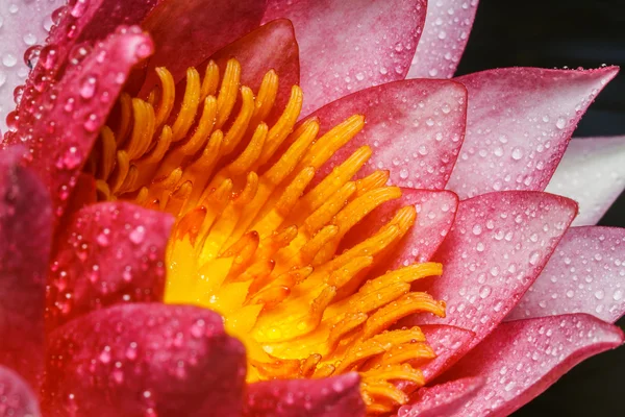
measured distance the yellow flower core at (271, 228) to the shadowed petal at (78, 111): 4.0 centimetres.
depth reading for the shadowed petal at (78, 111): 9.4 centimetres.
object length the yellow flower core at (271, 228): 4.5 centimetres.
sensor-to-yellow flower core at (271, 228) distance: 13.0 centimetres.
